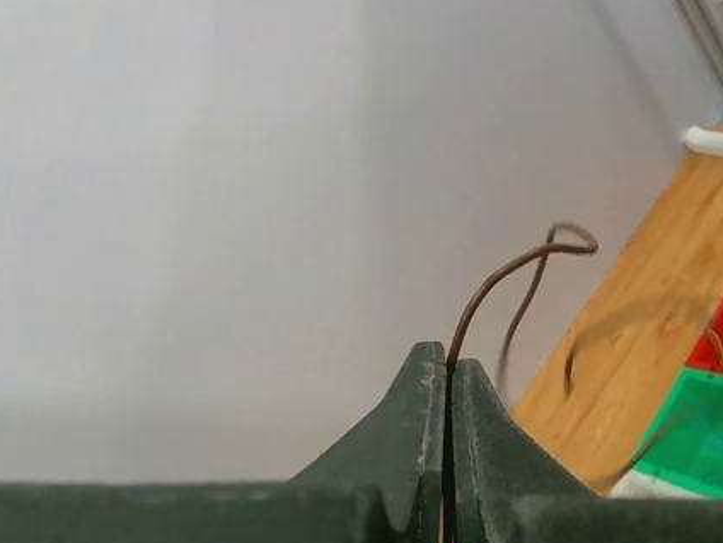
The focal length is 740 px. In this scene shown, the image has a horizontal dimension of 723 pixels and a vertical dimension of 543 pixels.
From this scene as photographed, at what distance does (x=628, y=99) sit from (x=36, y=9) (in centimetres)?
73.6

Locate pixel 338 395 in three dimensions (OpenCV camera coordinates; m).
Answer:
(-0.023, 0.141, 0.851)

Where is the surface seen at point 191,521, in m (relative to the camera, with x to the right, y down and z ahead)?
(-0.008, 0.011, 0.035)

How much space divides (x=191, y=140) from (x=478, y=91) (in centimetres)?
35.0

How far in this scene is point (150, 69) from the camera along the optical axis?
2.359 feet

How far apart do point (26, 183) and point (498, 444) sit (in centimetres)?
67.5

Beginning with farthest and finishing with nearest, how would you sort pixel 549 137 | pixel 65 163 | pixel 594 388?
pixel 549 137, pixel 594 388, pixel 65 163

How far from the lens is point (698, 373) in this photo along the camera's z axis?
27.59 inches

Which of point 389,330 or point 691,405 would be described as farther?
point 389,330

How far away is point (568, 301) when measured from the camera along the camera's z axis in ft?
3.271

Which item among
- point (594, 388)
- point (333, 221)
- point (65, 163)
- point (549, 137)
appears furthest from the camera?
point (549, 137)

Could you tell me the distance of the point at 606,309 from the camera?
3.185 feet

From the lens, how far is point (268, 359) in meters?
0.809

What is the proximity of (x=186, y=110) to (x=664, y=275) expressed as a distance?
2.047 feet

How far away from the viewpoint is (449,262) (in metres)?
0.898

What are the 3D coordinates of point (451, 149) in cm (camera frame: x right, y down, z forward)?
(11.0, -14.6, 88.1)

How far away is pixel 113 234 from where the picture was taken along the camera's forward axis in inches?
28.47

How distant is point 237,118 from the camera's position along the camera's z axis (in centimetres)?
76.2

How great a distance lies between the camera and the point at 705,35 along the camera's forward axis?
1.024 metres

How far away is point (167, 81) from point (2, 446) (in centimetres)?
36.6

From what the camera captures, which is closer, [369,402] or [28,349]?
[28,349]

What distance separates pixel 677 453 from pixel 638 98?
532 mm

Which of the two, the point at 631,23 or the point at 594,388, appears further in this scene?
the point at 631,23
